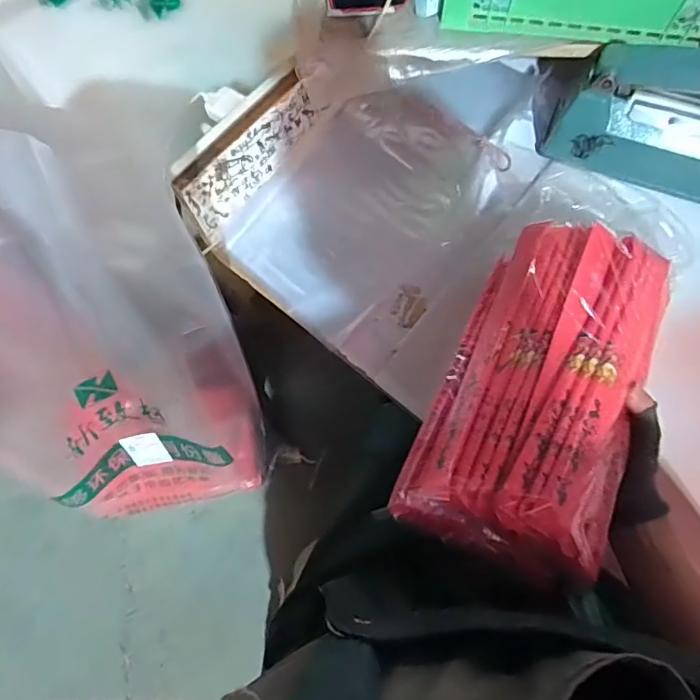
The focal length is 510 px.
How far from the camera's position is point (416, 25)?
20.41 inches

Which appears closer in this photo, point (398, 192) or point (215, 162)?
point (215, 162)

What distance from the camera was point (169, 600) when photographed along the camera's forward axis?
920 millimetres

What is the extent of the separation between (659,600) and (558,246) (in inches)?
12.39

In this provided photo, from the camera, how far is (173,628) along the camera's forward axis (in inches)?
35.64

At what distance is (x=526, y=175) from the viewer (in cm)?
58.9

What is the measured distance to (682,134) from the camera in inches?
20.27

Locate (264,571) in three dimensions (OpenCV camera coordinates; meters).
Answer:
(-0.156, 0.406, 0.934)

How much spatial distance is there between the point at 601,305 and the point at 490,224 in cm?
19.2

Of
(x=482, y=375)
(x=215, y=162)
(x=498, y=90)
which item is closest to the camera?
(x=482, y=375)

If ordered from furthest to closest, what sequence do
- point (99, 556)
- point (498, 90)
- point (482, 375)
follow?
point (99, 556), point (498, 90), point (482, 375)

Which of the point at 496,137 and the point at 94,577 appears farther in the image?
the point at 94,577

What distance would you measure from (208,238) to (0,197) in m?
0.199

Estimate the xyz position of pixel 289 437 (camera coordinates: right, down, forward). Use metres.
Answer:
(-0.123, 0.176, 1.029)

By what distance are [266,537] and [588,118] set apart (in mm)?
838

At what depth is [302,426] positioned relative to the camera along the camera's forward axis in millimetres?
998

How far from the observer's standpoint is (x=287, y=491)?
98.6 cm

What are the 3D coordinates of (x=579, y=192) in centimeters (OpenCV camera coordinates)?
(22.5, -15.4, 49.9)

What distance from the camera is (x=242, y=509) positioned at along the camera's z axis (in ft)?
3.193

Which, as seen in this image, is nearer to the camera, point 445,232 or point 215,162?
point 215,162

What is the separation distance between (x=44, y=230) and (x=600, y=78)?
1.767 ft

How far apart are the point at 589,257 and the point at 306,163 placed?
32.7 centimetres

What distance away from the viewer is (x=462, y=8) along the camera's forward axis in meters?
0.505
